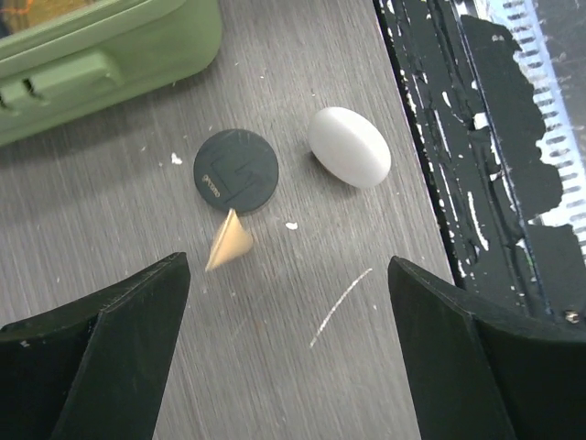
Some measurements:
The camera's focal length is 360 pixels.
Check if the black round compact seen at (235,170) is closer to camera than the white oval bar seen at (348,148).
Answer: no
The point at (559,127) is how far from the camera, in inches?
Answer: roughly 11.7 in
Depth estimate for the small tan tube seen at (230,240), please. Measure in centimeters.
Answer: roughly 17.3 cm
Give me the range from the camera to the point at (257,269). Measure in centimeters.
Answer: roughly 28.5 cm
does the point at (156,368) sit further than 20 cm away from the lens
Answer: no
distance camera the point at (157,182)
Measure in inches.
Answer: roughly 11.2 in
